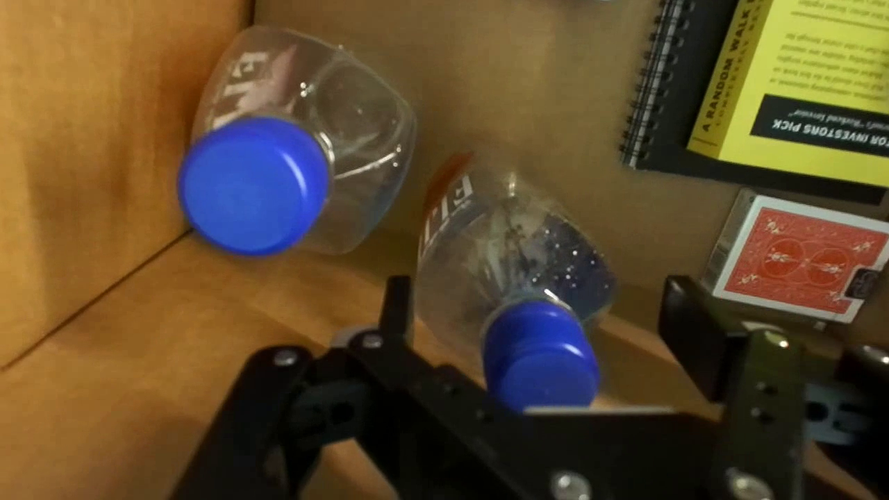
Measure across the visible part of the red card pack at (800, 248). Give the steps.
Real size ≈ 6.7 cm
Edge pixels: (786, 313), (810, 205)
Apparent size = √((810 − 786)² + (313 − 205)²) = 111 px
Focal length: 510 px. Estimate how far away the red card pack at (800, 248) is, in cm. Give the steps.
Depth = focal length × real size ÷ apparent size = 510 × 6.7 ÷ 111 = 30.8 cm
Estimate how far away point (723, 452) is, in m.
0.07
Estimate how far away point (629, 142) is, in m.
0.28
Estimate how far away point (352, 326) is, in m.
0.20
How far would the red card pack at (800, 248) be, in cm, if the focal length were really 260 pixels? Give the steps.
Depth = focal length × real size ÷ apparent size = 260 × 6.7 ÷ 111 = 15.7 cm
